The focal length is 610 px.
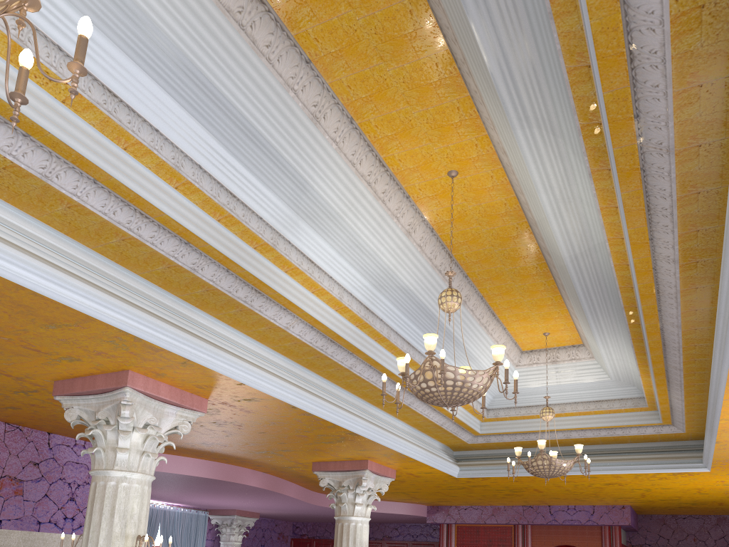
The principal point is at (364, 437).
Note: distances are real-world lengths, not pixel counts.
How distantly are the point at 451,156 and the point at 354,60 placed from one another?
4.02ft

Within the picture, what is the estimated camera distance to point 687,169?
3.33 meters

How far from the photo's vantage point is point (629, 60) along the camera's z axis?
2.74 meters

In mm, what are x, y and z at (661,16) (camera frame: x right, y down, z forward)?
(1188, -1682, 2438)

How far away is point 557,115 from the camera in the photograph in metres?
3.81

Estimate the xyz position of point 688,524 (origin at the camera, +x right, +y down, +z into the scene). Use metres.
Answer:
(8.18, 2.20, 15.38)

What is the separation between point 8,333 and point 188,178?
1.94m

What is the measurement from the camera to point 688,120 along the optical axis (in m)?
2.97

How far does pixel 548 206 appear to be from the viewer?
4.83 metres

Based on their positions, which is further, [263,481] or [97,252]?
[263,481]

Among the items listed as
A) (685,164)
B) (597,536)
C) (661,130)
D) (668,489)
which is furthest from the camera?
(597,536)

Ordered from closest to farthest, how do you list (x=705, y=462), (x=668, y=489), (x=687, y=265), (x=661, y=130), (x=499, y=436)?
(x=661, y=130)
(x=687, y=265)
(x=705, y=462)
(x=499, y=436)
(x=668, y=489)

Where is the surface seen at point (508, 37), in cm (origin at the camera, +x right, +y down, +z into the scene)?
(78, -217, 331)

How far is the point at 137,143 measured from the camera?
3.80 meters

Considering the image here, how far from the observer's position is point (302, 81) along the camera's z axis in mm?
4184

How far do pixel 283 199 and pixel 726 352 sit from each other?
3.56m

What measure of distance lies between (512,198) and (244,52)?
2.75 m

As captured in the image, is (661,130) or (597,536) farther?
(597,536)

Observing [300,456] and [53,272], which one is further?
[300,456]

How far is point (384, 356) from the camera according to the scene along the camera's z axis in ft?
23.4

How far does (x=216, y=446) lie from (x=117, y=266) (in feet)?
15.1

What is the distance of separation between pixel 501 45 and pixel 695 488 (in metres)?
9.80

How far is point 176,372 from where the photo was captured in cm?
554
